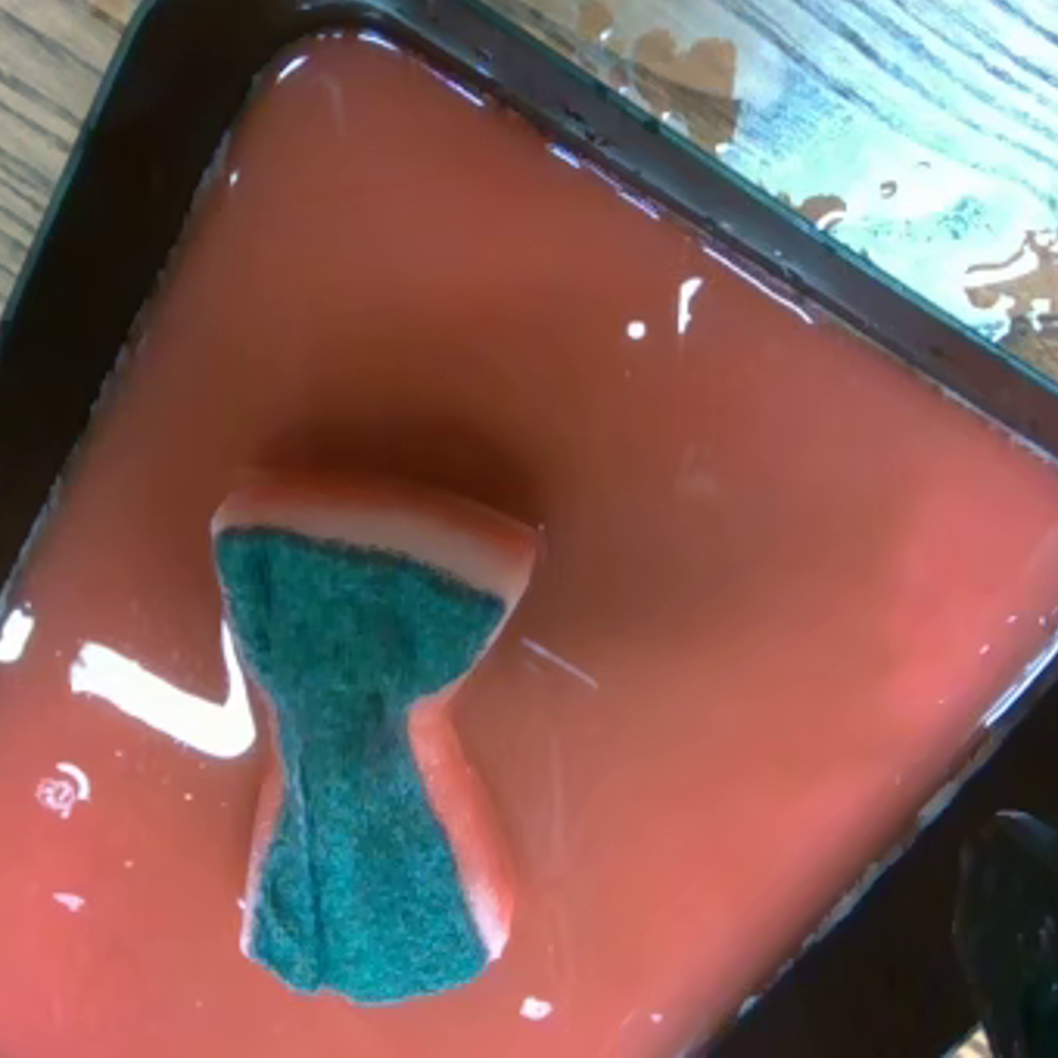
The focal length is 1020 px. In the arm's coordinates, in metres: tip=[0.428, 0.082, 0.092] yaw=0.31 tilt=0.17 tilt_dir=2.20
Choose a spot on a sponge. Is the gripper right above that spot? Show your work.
Sponge: pixel (378, 571)
Spot straight below the gripper: (490, 585)
Error right in the image ≈ -0.018 m
Error up in the image ≈ 0.003 m
Image right, in the arm's axes = (cos(yaw), sin(yaw)) = (cos(0.31), sin(0.31)) = (0.952, 0.305)
Image up, in the arm's axes = (-sin(yaw), cos(yaw)) = (-0.305, 0.952)
Move = error right × image right + error up × image up = -0.018 × (0.952, 0.305) + 0.003 × (-0.305, 0.952) = (-0.018, -0.003) m
Goal = tip + move = (0.428, 0.082) + (-0.018, -0.003) = (0.410, 0.079) m
Length of the move = √((-0.018)² + (-0.003)²) = 0.018 m
Lined up (within 0.02 m)? 0.018 < 0.02, so yes
